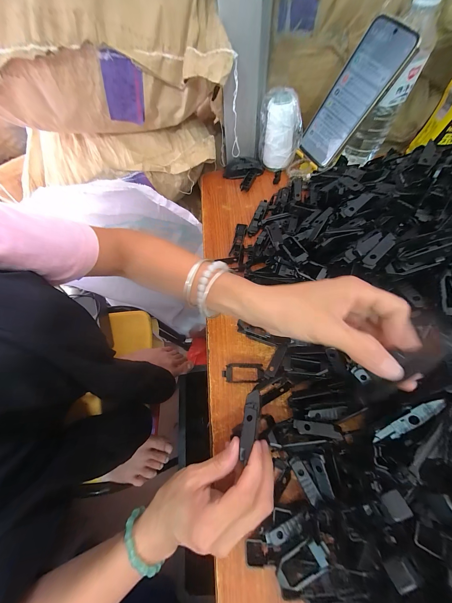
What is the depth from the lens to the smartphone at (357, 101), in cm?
33.8
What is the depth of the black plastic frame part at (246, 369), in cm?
27.5
